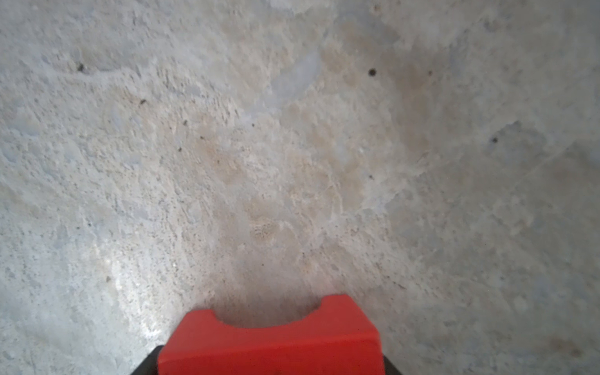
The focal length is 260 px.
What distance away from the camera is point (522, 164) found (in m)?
0.109

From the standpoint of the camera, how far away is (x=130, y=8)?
0.093 metres

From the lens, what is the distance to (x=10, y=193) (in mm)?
85

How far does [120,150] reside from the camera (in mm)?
91

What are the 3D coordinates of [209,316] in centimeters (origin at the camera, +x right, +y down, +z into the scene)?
(-3.2, 4.3, 8.6)

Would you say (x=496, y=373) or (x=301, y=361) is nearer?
(x=301, y=361)

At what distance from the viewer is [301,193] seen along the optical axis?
0.099 meters

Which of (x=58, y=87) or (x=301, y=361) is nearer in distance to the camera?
(x=301, y=361)

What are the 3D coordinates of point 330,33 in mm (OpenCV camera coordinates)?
(10, -51, 102)

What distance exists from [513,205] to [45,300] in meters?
0.179

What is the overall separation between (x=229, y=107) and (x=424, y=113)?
0.071m

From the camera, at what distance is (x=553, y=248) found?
0.109 m

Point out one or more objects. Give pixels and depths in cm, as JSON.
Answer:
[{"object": "red notched wooden block", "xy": [269, 368], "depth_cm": 6.5}]

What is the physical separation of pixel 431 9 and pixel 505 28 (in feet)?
0.088

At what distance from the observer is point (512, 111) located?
0.109 m

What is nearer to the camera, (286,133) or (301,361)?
(301,361)

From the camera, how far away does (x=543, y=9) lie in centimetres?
11.1

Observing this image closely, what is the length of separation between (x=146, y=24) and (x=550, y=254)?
0.167m
